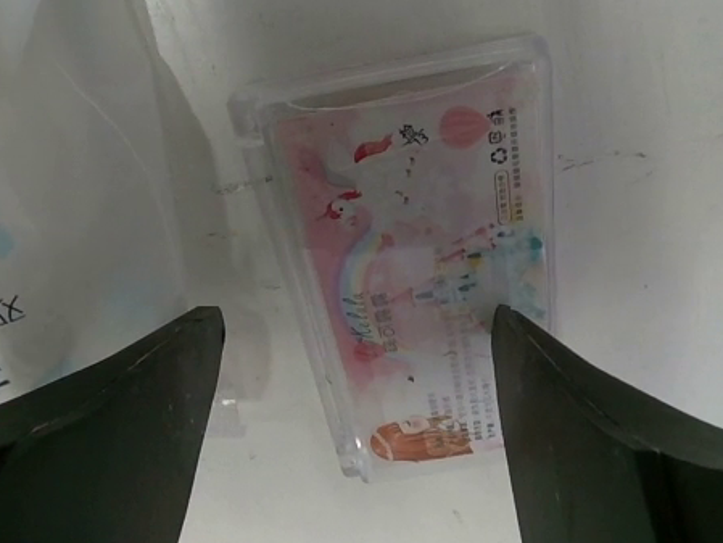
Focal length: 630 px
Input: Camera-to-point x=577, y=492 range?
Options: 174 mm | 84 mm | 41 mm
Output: 84 mm
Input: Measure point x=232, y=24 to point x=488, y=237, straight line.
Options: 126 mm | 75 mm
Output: 75 mm
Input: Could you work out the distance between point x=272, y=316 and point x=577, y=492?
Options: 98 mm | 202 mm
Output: 98 mm
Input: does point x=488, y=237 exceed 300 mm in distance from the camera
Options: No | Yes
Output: No
